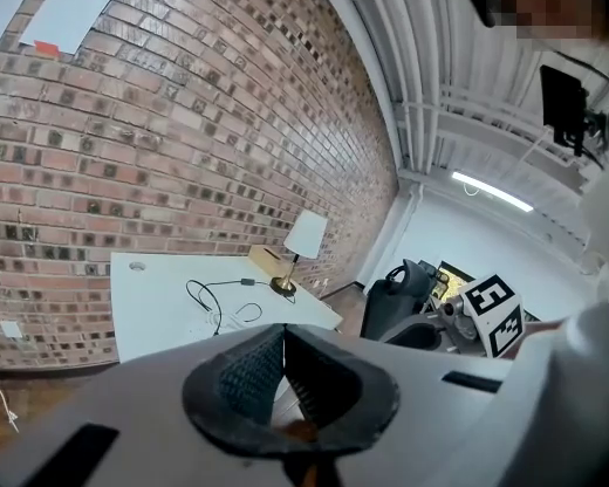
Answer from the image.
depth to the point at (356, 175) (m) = 1.642
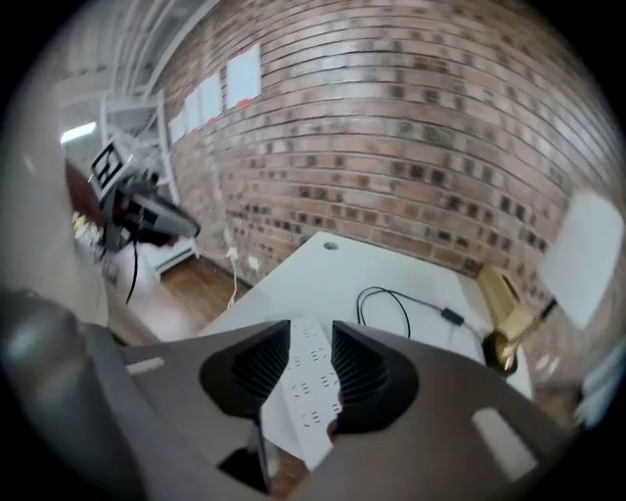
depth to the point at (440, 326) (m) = 0.259
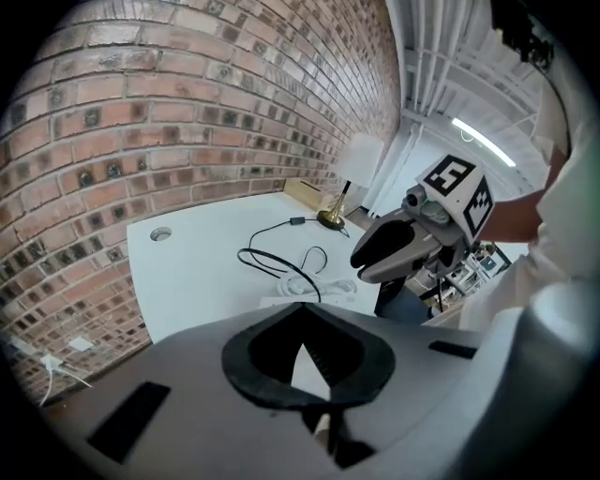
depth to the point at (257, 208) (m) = 0.521
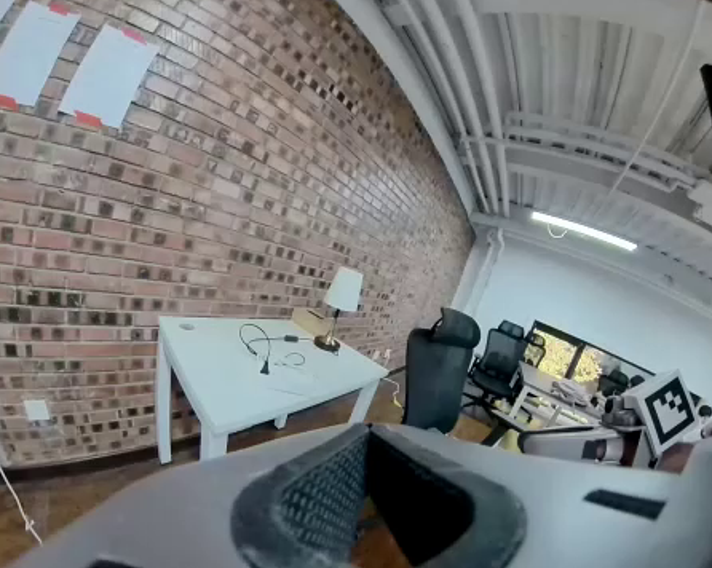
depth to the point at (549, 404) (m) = 2.863
